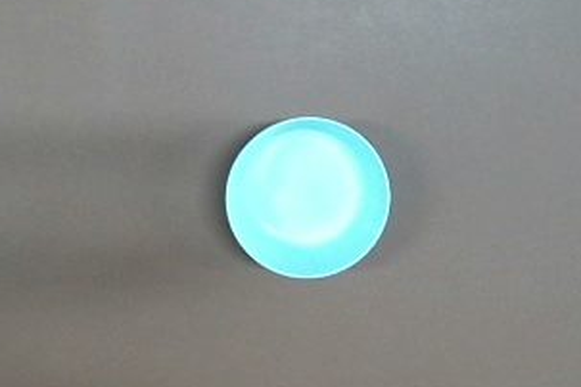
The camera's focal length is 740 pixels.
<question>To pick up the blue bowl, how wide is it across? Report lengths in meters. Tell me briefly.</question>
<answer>Close to 0.125 m.</answer>
